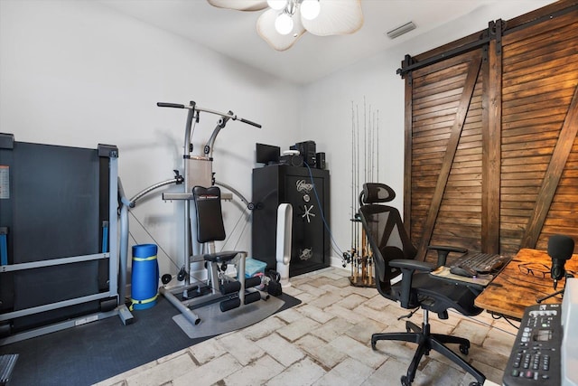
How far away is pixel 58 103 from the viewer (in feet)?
7.95

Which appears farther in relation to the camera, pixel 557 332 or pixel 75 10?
pixel 75 10

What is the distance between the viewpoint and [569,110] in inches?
84.7

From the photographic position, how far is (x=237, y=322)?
7.41ft

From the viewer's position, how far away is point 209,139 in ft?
10.8

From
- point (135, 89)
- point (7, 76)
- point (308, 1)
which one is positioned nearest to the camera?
point (308, 1)

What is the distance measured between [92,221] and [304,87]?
145 inches

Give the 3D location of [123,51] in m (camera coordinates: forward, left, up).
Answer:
(2.77, 1.78, 1.52)

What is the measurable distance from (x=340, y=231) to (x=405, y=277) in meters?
2.37

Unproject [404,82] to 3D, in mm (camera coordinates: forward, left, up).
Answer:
(3219, -1435, 1373)

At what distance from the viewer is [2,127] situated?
7.22 feet

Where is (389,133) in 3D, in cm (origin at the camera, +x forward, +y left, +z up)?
(337, -131, 78)

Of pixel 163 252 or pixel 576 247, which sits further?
pixel 163 252

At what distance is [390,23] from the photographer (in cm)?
289

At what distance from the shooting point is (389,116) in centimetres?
338

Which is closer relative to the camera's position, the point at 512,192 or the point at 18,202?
the point at 18,202

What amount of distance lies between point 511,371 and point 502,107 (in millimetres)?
2818

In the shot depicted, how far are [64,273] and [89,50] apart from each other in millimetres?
2138

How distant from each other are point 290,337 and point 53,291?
1948 mm

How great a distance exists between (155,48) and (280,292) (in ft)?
10.2

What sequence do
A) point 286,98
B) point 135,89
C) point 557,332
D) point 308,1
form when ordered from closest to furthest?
point 557,332
point 308,1
point 135,89
point 286,98

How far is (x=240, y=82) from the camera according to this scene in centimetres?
375

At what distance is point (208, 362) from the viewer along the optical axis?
5.70ft
